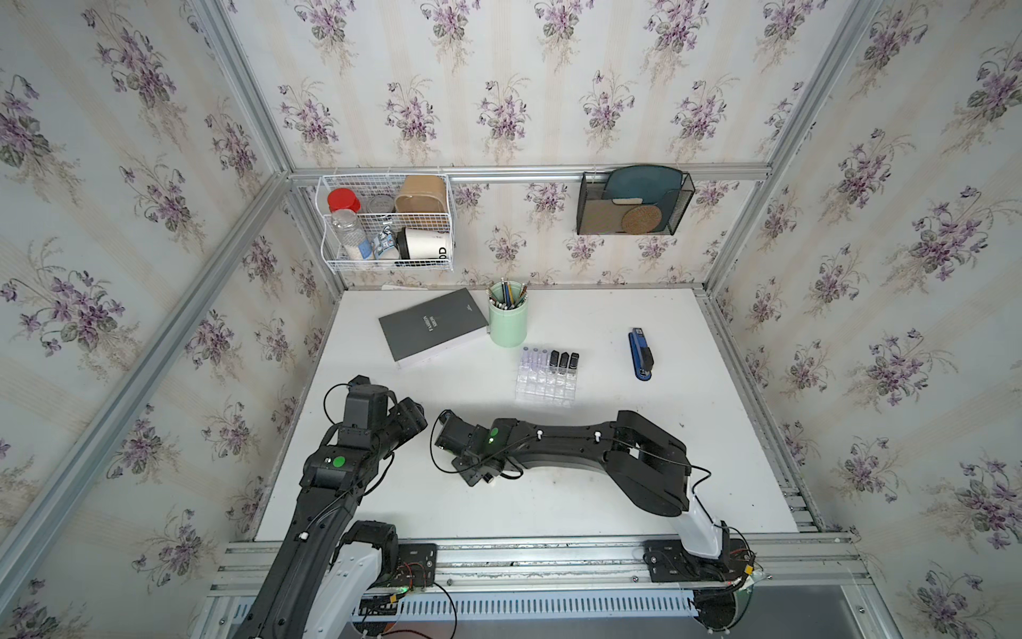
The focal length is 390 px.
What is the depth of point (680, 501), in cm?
49.6
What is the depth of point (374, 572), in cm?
61.8
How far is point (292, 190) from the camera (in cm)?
96.5
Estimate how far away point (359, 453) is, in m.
0.54
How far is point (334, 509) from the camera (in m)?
0.48
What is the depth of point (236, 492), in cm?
80.5
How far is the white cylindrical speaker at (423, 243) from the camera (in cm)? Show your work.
True size ~ 12.6 cm
Edge pixels: (396, 243), (450, 243)
Size in the image = 450 - 396 = 54 px
Depth = focal length * true size / size in the image = 390 * 12.6 / 54 = 91.0 cm
